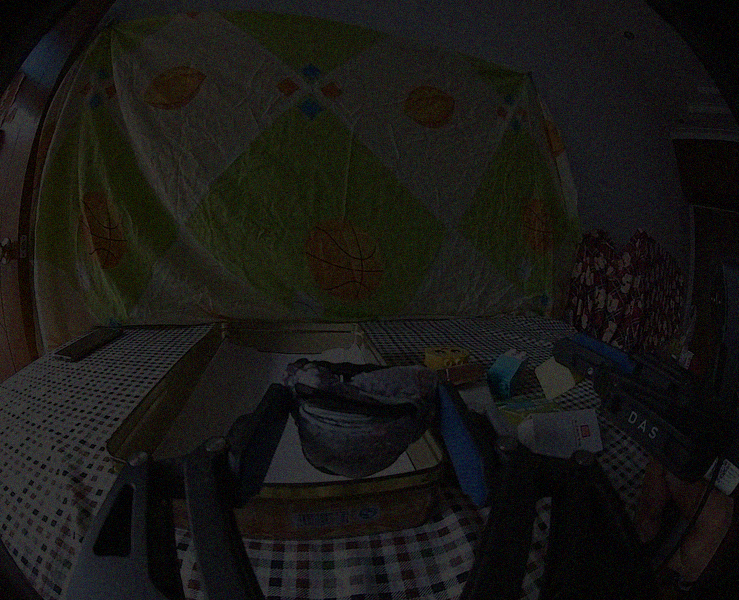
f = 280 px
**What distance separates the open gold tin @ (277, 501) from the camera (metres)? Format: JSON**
{"answer_m": 0.107}

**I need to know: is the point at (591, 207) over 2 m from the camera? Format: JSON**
{"answer": false}

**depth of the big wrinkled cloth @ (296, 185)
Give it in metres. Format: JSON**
{"answer_m": 0.471}

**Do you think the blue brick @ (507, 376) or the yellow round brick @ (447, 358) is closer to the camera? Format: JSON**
{"answer": "blue brick"}

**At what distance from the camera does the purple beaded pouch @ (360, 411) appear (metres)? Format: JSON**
{"answer_m": 0.100}

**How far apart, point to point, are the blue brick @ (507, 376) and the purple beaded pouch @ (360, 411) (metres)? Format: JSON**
{"answer_m": 0.249}

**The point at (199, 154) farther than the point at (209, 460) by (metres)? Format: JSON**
{"answer_m": 0.335}

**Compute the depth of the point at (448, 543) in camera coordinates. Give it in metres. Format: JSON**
{"answer_m": 0.117}

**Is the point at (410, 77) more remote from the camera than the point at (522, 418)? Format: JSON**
{"answer": true}

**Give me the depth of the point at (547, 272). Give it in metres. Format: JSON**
{"answer_m": 0.676}

